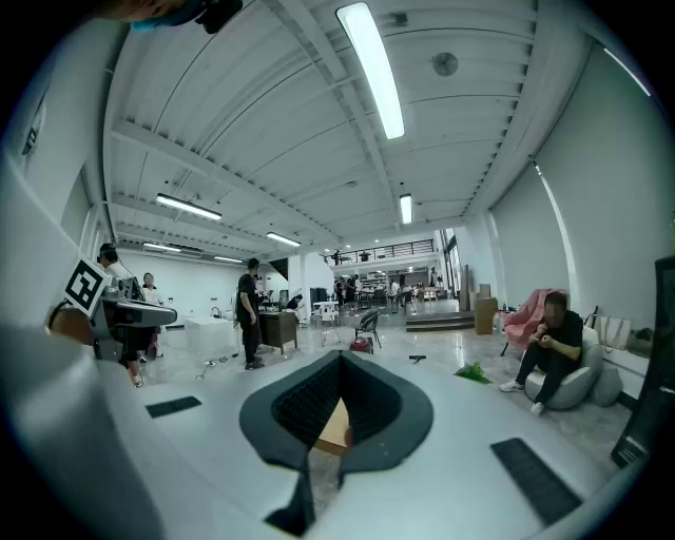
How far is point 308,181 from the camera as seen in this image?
2.336 m

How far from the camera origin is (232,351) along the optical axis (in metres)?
2.609

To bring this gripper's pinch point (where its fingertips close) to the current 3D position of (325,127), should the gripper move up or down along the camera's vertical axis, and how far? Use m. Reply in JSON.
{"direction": "up", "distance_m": 1.646}

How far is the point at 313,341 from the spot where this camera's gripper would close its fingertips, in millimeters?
3765

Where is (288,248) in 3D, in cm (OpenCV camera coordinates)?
(-171.3, -77.2, 509.1)

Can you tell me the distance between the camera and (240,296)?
6.758 ft

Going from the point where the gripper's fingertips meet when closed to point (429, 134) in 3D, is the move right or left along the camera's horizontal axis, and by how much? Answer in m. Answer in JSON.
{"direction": "right", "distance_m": 1.110}

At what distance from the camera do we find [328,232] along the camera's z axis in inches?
175.02

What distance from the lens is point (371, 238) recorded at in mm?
4704

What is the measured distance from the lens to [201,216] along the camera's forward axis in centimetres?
280.6

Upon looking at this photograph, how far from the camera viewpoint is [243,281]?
213.3 centimetres

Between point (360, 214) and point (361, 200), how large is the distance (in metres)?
0.604

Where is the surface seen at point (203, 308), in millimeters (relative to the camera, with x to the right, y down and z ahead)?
(-4759, 1278, 4443)

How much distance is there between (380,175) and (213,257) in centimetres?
575.8

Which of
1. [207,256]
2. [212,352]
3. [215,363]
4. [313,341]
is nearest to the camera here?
[215,363]

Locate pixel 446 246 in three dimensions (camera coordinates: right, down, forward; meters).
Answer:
(3.349, -0.802, 4.442)

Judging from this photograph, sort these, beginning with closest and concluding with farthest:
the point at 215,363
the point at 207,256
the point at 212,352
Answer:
the point at 215,363 → the point at 212,352 → the point at 207,256

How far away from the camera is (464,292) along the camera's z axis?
12.412ft

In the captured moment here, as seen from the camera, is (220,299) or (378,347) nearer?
(378,347)

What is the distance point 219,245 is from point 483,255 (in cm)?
754.8

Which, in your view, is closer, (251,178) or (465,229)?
(251,178)

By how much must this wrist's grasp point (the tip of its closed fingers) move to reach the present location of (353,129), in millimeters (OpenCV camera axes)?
(161, -1668, 1337)

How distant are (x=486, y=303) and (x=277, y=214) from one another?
15.670 ft

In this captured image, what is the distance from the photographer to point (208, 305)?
4586 millimetres

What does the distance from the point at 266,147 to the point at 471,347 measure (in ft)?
13.784

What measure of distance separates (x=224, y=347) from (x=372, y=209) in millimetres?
4481

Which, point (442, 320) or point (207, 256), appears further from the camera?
point (207, 256)
